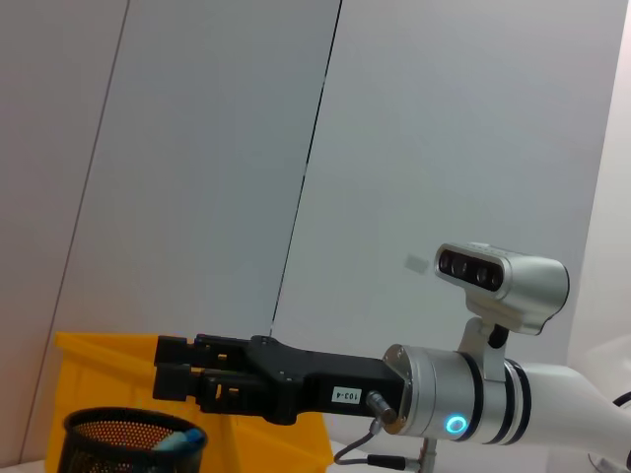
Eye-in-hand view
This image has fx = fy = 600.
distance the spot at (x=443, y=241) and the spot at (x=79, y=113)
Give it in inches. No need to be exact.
20

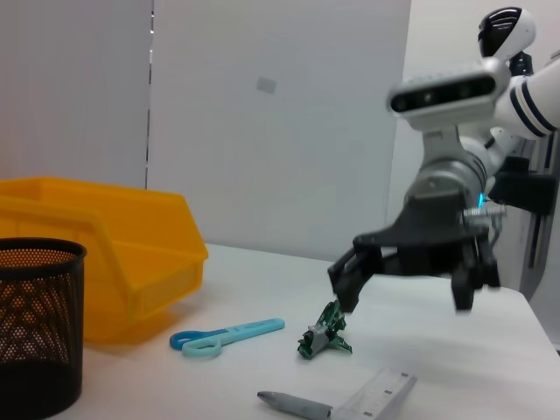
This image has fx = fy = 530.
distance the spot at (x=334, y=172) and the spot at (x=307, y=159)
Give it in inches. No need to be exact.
2

